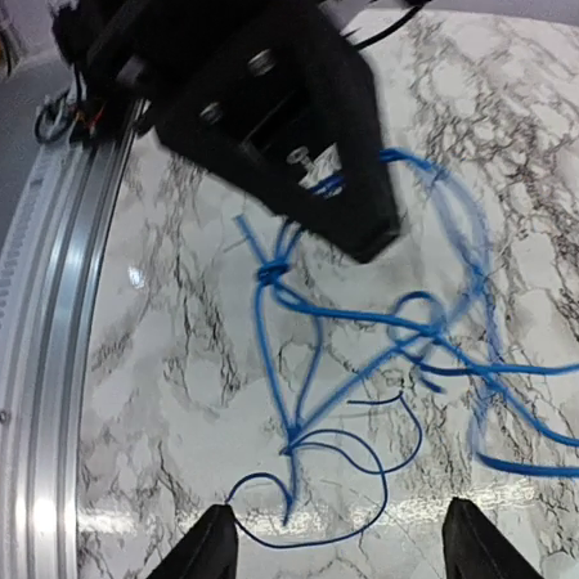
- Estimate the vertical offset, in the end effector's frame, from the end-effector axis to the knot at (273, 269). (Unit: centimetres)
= down 3.6
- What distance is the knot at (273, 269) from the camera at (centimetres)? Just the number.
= 33.2
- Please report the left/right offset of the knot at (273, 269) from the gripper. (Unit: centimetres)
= left 4.9
